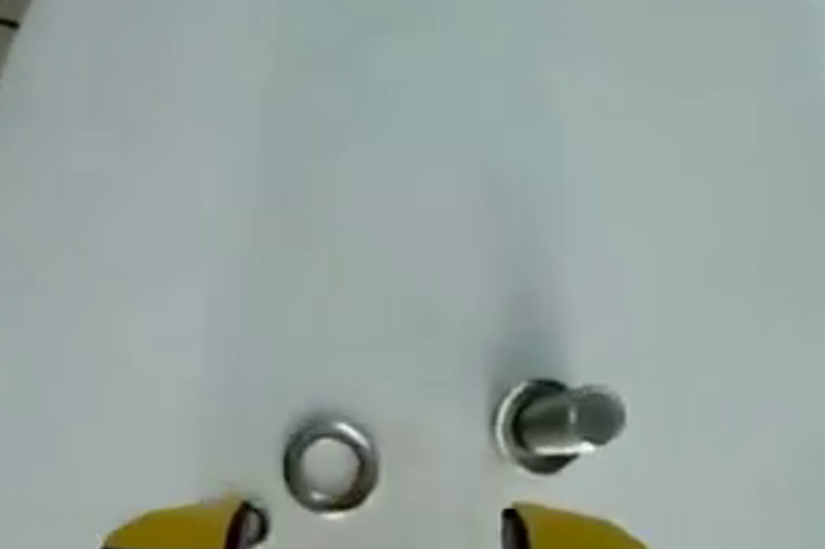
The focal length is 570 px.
Operator: Which of the large upright bolt at <553, 421> or the worktop at <547, 12> has the larger y coordinate if y increases downward in the image?
Robot: The large upright bolt
Operator: Tearing strips off a print of this image starting at its top, which of the worktop at <547, 12> or the large upright bolt at <553, 421> is torn away first?
Robot: The worktop
Operator: Slicing the image top to bottom at a point between the large upright bolt at <553, 421> and the large washer at <328, 461>, would the large upright bolt at <553, 421> be in the left or right half?
Robot: Right
Operator: If the camera image is displayed rotated a half-turn, which side, right or left, would the large upright bolt at <553, 421> be on relative to the large washer at <328, 461>?
Robot: Left
Operator: Would a stick that only spans the distance from the camera to the large upright bolt at <553, 421> be long enough to touch the worktop at <547, 12> from the camera?
Robot: No
Operator: In a depth map where nearer surfaces are rendered brighter, which of the worktop at <547, 12> or the large upright bolt at <553, 421> would appear darker?
Robot: The worktop
